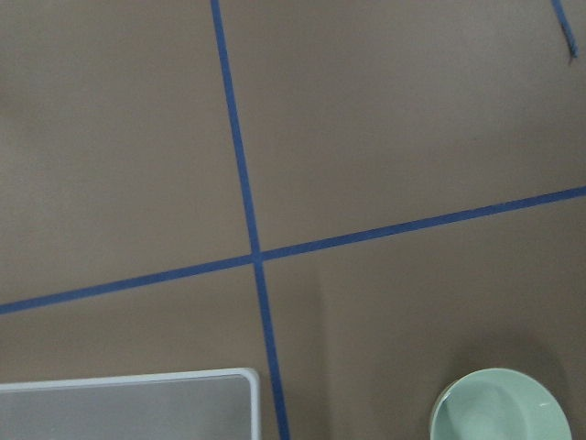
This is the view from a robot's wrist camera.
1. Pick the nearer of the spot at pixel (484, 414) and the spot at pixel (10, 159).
The spot at pixel (484, 414).
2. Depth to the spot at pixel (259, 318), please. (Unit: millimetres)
406 mm.
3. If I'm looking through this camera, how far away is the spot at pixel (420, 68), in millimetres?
479 mm.
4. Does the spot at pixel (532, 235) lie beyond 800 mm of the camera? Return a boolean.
False
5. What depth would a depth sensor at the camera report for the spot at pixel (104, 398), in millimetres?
384 mm.
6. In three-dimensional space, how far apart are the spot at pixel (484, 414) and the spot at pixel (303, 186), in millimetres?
272 mm.
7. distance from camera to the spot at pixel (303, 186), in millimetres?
441 mm.
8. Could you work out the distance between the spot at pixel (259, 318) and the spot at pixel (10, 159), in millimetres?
309 mm.
